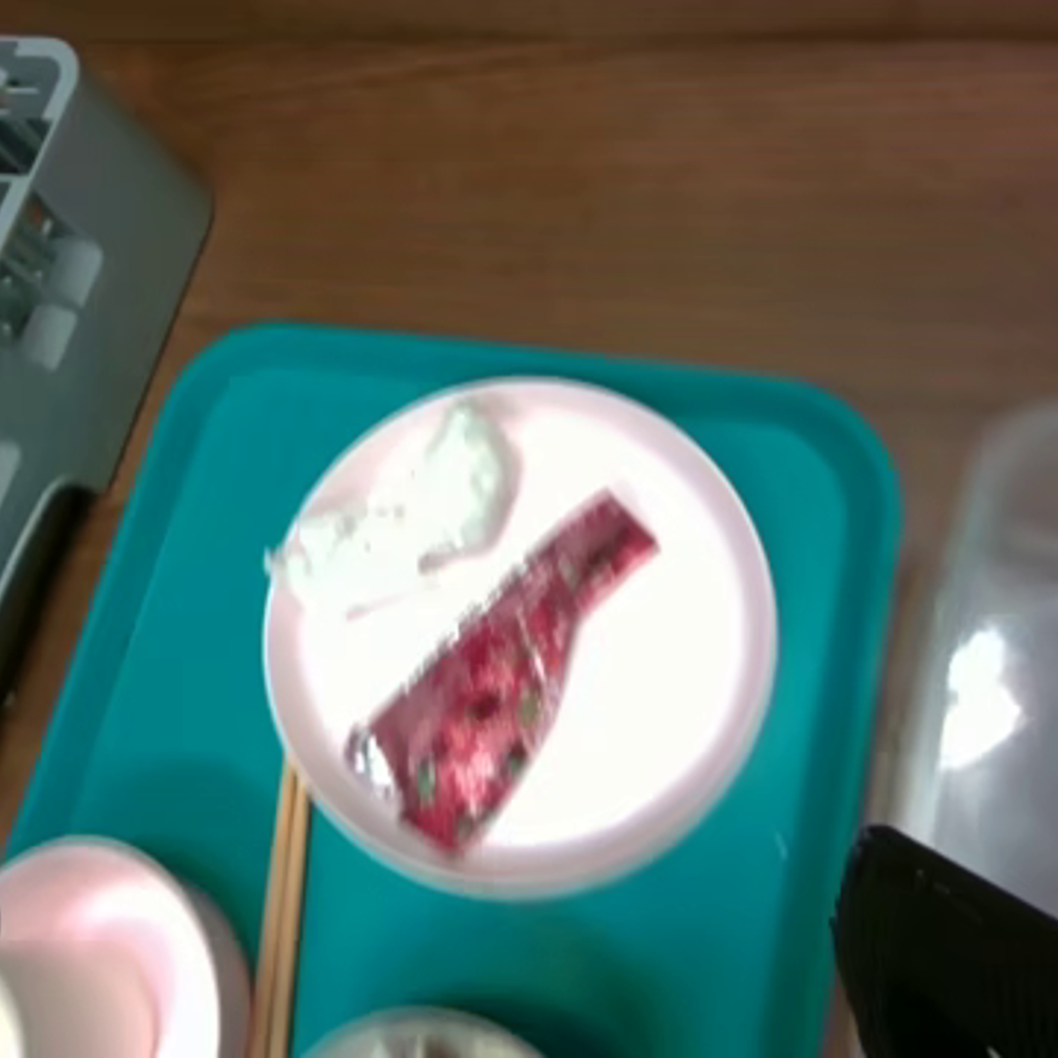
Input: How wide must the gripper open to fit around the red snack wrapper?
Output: 4.5 centimeters
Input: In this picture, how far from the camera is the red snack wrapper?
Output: 33.4 centimeters
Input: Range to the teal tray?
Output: 31.3 centimeters
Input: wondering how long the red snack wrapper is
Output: 13.1 centimeters
